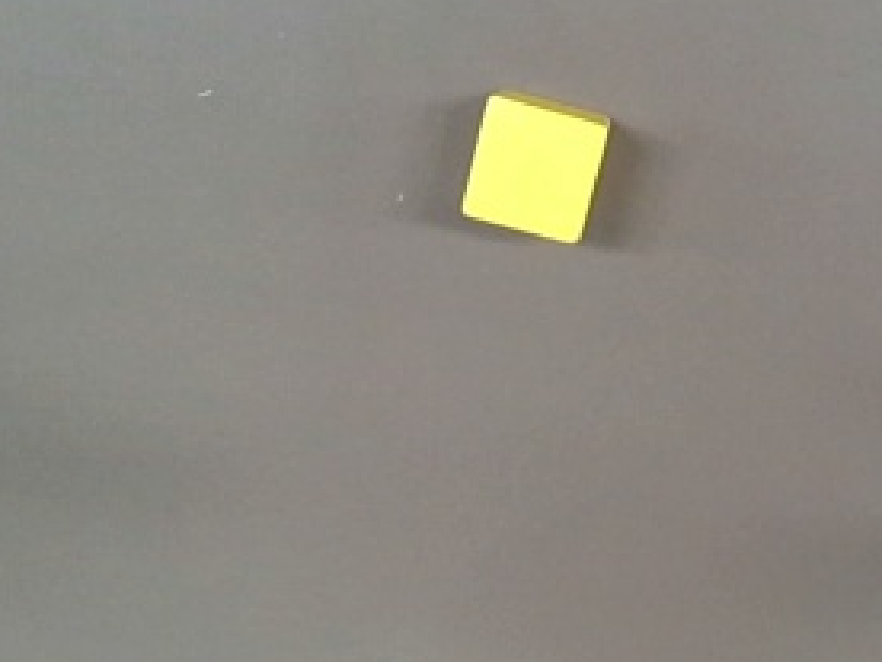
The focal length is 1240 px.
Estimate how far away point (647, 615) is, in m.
0.597
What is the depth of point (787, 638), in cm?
59.6
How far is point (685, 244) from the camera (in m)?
0.549
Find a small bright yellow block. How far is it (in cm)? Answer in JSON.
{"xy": [535, 164], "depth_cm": 49.5}
